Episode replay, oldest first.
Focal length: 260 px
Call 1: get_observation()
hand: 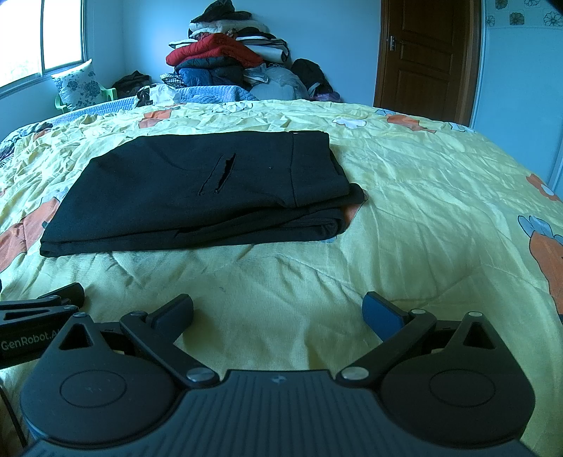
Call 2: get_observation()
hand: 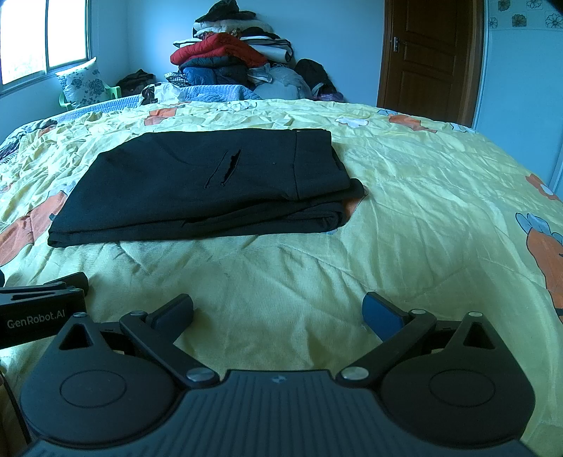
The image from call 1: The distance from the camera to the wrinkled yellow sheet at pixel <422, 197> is 23.4cm.
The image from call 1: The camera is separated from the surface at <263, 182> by 20.5cm.
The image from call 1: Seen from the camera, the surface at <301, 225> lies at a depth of 19.0cm.
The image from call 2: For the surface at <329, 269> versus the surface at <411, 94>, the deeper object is the surface at <411, 94>.
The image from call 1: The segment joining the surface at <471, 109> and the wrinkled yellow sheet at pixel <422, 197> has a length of 137.5cm.
